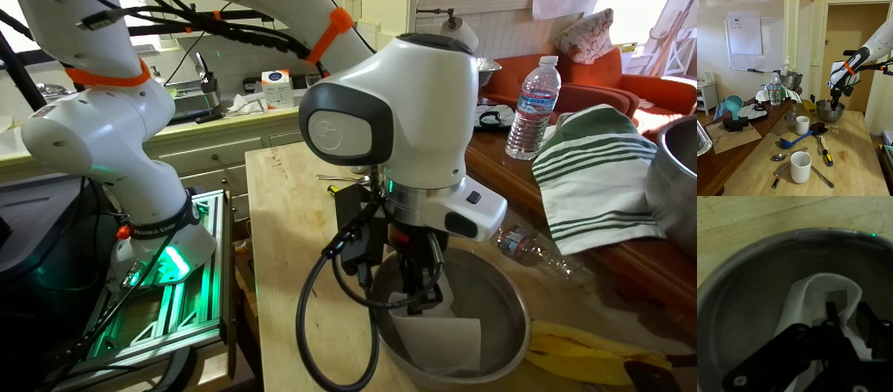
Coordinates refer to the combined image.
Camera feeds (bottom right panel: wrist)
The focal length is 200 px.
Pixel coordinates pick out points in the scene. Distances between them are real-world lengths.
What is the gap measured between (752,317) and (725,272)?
0.326 ft

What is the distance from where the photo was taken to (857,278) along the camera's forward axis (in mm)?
220

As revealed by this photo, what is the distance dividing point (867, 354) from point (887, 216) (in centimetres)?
14.8

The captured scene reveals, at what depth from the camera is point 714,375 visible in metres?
0.193

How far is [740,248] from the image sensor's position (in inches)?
9.59

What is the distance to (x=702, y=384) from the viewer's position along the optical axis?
0.179m

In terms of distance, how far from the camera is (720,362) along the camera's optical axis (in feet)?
0.659

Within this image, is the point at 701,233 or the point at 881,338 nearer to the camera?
the point at 881,338

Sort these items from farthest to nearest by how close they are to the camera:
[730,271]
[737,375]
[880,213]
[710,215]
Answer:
[710,215] > [880,213] > [730,271] > [737,375]

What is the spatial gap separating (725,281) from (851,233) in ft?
0.319

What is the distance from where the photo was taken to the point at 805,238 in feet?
0.387

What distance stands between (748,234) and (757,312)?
0.091 m

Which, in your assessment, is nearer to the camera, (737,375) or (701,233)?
(737,375)

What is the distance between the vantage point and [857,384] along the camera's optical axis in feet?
0.229

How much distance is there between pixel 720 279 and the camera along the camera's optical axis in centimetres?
14.0

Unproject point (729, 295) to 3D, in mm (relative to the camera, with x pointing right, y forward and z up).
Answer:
(-60, 186, -1)

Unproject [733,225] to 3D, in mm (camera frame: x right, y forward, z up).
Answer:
(-70, 236, 78)

